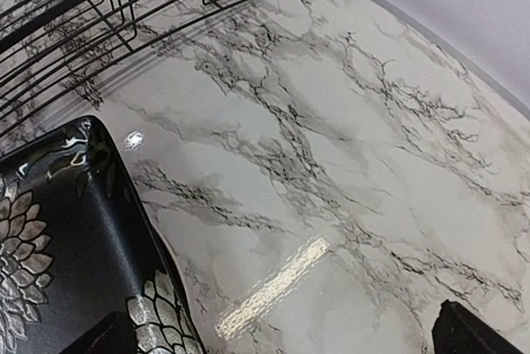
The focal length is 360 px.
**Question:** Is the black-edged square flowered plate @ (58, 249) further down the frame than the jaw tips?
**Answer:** No.

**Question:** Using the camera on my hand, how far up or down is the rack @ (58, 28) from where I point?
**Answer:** Up 6.0 cm.

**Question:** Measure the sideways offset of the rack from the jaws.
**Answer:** Left 26.4 cm.

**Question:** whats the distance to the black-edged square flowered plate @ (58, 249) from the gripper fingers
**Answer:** 18.1 cm.

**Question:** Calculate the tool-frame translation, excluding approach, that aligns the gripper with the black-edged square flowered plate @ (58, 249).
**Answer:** Left 14.6 cm, down 5.8 cm.

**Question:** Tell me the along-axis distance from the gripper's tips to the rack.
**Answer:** 32.5 cm.

